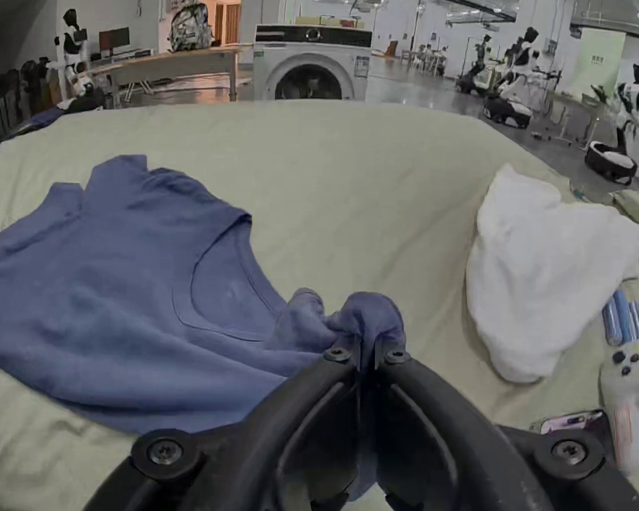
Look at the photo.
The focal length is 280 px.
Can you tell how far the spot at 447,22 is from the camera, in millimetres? roughly 4799 mm
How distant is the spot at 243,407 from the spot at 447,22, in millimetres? roughly 8040 mm
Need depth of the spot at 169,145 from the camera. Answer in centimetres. roughly 51.9 cm
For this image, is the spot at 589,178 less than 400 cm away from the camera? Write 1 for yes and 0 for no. 1
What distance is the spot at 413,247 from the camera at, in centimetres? roughly 30.8 cm
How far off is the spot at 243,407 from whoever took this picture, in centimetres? roughly 15.5 cm
